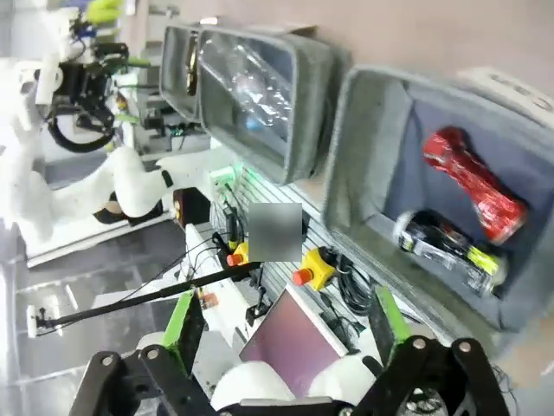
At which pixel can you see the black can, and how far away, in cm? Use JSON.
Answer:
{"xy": [442, 252], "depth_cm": 31.5}

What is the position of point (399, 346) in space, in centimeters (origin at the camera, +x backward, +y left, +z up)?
(-9.5, -4.1, -4.5)

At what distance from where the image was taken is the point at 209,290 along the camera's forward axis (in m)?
1.207

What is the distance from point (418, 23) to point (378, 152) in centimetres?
17.6

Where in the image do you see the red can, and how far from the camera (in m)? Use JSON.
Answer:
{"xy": [473, 186], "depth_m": 0.279}

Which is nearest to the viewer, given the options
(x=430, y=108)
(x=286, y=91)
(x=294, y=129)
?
(x=430, y=108)

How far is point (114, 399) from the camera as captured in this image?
0.255 ft

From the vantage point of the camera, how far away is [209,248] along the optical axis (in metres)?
1.157

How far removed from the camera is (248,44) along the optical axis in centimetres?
55.9

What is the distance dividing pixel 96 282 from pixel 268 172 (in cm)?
341.9

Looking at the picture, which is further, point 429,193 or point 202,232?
point 202,232

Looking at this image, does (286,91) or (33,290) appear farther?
(33,290)

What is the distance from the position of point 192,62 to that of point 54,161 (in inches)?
219.04

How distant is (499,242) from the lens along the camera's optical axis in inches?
10.90

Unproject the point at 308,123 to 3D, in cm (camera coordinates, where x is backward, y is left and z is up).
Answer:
(-42.3, -4.3, 12.6)

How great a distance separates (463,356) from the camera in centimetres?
8.3

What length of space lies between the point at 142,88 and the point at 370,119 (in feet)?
7.143

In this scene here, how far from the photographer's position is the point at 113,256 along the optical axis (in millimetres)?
3423

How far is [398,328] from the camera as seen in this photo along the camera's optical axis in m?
0.104
